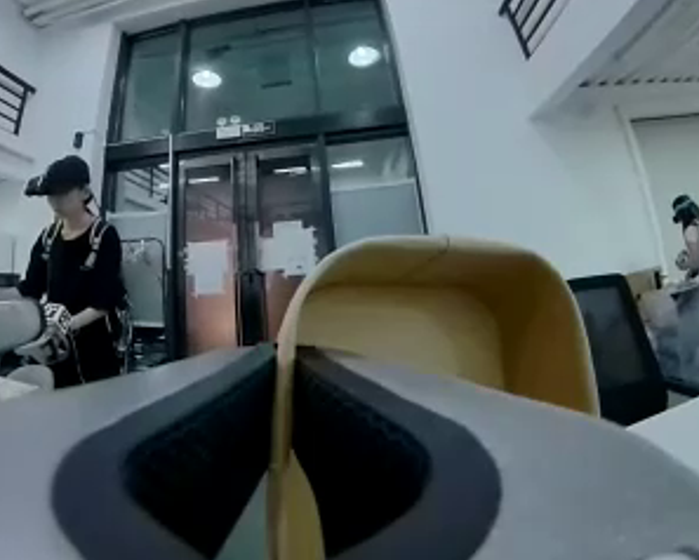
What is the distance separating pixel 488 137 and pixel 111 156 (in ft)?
13.418

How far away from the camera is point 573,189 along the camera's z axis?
311.3 cm

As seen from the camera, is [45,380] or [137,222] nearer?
[45,380]

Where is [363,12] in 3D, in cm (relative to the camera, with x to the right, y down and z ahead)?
(28.0, -307.9, 345.2)

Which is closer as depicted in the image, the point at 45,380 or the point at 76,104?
the point at 45,380

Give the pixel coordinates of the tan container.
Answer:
(438, 311)

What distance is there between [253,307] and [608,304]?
116.96 inches

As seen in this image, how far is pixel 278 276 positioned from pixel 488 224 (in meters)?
1.976

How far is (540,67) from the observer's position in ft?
8.689

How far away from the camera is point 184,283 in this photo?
347.0 cm

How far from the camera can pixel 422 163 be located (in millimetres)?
3143

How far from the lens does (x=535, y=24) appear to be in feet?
8.811

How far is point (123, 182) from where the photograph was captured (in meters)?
3.496

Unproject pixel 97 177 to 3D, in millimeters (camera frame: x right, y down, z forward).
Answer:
(-2829, -1021, 3296)

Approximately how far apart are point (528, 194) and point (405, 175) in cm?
115.8

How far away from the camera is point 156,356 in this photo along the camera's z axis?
344.2 cm

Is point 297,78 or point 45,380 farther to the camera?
point 297,78

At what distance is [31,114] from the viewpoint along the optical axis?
3.133 m
